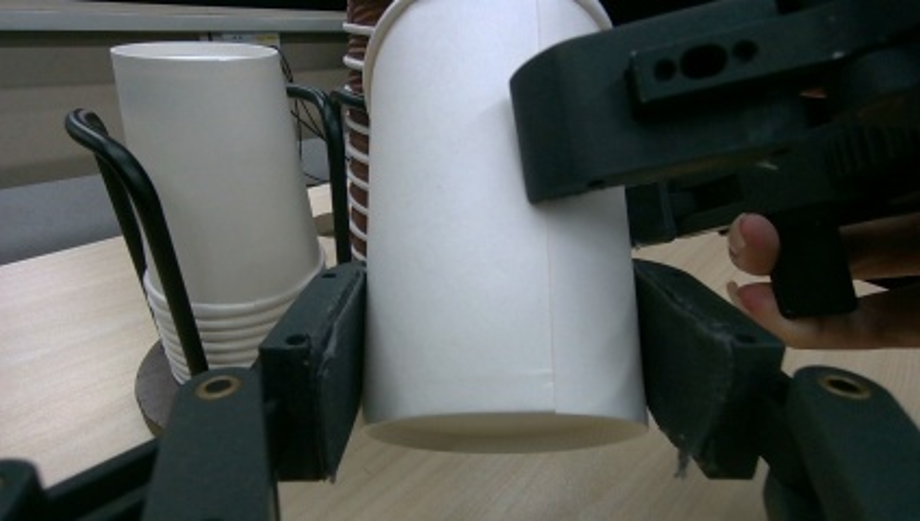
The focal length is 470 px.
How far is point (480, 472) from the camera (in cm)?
19.6
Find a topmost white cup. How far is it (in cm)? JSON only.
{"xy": [202, 98], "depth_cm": 15.3}
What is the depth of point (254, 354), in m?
0.195
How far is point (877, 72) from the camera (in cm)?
6.1
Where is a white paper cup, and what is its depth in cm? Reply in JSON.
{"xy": [502, 372], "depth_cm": 7.3}
